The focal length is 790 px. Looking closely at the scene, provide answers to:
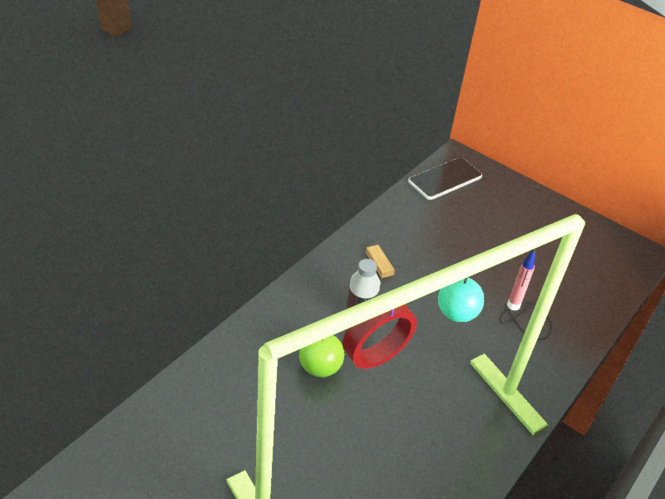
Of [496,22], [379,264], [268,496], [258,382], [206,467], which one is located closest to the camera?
[258,382]

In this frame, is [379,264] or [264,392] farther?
[379,264]

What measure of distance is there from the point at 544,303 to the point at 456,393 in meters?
0.25

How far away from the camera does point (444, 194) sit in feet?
5.40

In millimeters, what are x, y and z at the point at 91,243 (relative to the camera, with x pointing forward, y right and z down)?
(2402, -734, -19)

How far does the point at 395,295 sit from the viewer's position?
894 millimetres

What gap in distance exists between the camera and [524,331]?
139.4 centimetres

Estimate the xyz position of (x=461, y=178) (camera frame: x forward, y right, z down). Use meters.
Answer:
(1.679, 0.275, -0.151)

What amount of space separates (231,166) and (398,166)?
1.920ft

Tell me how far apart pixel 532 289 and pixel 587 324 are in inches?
4.59

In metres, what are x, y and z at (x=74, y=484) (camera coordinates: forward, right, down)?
(1.125, -0.367, 0.334)

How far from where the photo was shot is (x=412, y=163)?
2.81 meters

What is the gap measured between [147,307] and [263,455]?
4.454 feet

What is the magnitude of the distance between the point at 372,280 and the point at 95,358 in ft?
3.56

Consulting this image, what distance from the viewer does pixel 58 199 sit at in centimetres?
253.0

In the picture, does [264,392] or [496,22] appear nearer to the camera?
[264,392]

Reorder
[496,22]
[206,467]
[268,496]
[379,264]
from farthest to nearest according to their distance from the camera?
[496,22] > [379,264] > [206,467] > [268,496]

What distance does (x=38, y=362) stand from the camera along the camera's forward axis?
2.08 metres

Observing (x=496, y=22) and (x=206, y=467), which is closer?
(x=206, y=467)

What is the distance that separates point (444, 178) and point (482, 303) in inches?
28.90

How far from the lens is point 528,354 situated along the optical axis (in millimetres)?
1206

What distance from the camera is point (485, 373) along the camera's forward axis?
1.31 meters

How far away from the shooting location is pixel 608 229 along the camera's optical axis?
63.51 inches
